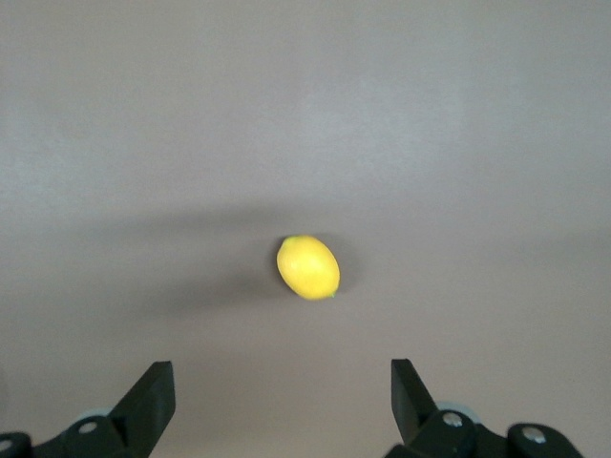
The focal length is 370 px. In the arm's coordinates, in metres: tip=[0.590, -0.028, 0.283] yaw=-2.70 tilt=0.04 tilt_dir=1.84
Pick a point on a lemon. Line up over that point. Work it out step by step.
Lemon: at (308, 268)
Going straight down, the gripper lands at: (297, 249)
Gap right in the picture ~ 0.012 m
Gap up in the picture ~ -0.020 m
Picture right, in the arm's axes = (cos(yaw), sin(yaw)) = (cos(-2.70), sin(-2.70)) = (-0.904, -0.427)
Picture up, in the arm's axes = (-sin(yaw), cos(yaw)) = (0.427, -0.904)
Move = gap right * picture right + gap up * picture up = 0.012 * (-0.904, -0.427) + (-0.020) * (0.427, -0.904) = (-0.019, 0.013) m
New position = tip + move = (0.590, -0.028) + (-0.019, 0.013) = (0.571, -0.015) m
Length of the move = sqrt((-0.019)**2 + 0.013**2) = 0.023 m
Lined up before moving (within 0.02 m)? 0.023 >= 0.02, so no
